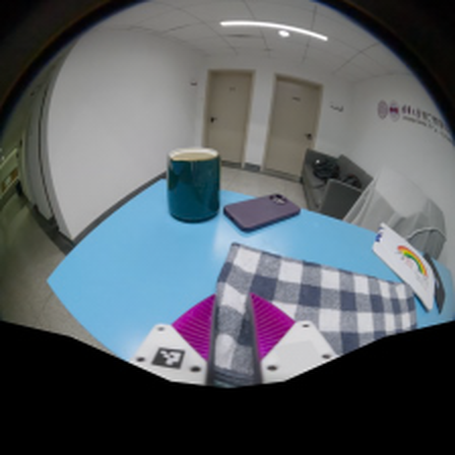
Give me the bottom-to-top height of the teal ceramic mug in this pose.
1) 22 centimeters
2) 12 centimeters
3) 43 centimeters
2
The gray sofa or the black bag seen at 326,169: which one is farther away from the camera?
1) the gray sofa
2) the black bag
2
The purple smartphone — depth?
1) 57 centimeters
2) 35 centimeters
2
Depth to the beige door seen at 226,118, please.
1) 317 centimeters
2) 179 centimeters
1
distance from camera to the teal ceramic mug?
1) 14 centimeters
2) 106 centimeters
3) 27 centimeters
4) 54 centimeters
3
